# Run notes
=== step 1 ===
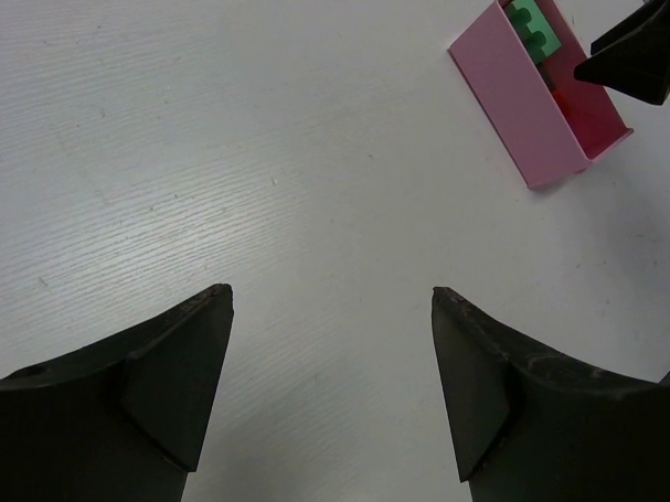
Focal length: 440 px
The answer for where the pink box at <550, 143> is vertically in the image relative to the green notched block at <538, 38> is down.
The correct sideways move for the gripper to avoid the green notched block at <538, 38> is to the left.
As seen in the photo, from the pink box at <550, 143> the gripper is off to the left.
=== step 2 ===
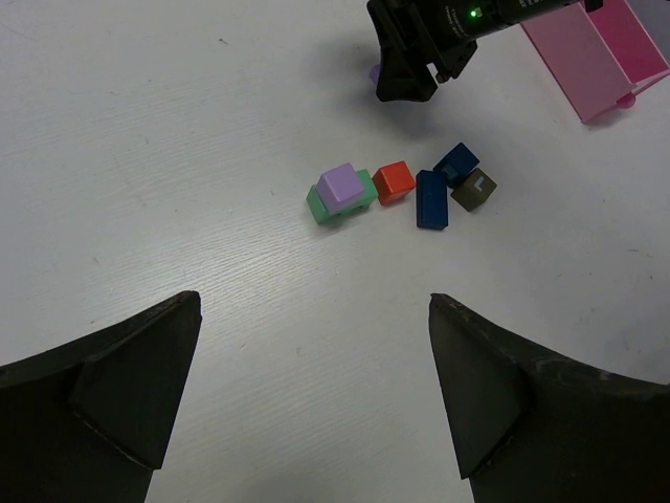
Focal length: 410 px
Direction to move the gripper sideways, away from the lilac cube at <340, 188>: left.
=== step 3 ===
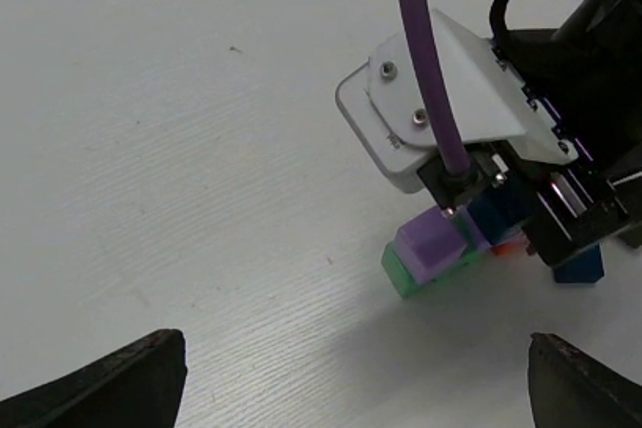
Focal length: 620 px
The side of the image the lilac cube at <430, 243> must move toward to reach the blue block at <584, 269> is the right.
